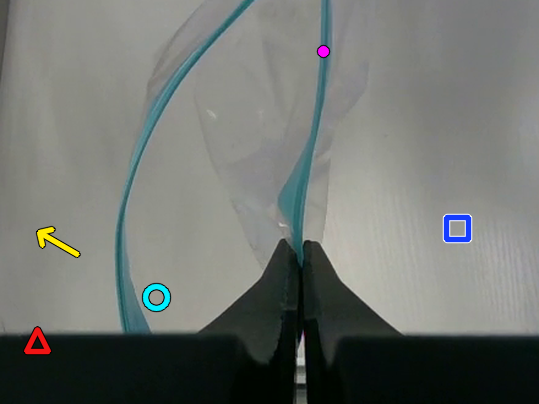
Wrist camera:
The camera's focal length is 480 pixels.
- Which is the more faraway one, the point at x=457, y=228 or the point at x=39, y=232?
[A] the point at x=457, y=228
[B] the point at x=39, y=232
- [B]
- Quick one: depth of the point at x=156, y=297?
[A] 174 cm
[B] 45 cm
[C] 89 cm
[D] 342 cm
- [B]
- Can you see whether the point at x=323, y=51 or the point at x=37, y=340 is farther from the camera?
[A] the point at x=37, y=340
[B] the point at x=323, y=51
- [B]
